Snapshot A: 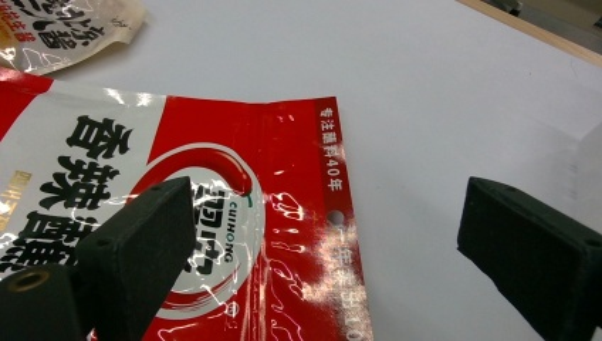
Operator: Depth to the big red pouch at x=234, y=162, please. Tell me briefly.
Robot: Looks like 6.3 inches.
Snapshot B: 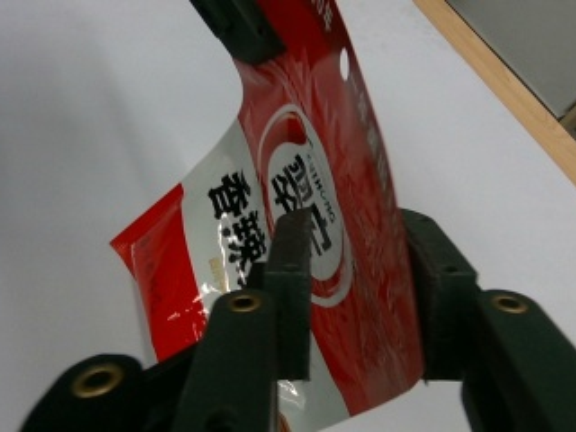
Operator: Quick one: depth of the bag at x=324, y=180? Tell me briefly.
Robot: That's 4.6 inches.
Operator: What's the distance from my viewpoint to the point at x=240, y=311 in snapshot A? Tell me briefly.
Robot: The depth is 4.7 inches.
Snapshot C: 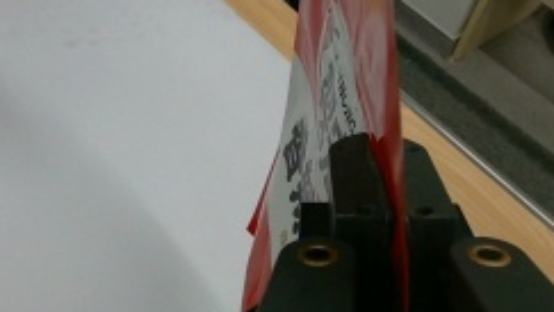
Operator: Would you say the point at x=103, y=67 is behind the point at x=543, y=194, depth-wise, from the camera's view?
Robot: No
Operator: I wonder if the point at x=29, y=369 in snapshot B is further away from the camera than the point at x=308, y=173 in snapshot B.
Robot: Yes
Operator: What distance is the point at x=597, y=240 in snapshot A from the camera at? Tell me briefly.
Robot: Roughly 2.4 inches.
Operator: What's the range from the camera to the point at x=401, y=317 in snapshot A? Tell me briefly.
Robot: I'd estimate 5.2 inches.
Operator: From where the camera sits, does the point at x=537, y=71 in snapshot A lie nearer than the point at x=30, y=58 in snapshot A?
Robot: No
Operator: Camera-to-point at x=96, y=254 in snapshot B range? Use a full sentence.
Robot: The camera is 10.3 inches from the point at x=96, y=254 in snapshot B.
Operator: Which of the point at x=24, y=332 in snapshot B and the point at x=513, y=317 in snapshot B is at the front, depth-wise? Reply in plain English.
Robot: The point at x=513, y=317 in snapshot B, by the look of it.
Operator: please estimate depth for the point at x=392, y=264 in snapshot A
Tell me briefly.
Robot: 5.7 inches, roughly.
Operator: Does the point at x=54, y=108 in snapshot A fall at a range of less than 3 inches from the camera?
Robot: No
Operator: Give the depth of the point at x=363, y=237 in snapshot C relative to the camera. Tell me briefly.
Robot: It's roughly 3.1 inches from the lens.
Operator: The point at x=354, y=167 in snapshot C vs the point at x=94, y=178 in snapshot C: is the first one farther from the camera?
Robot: No
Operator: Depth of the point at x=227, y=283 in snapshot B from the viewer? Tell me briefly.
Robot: 7.7 inches, roughly.
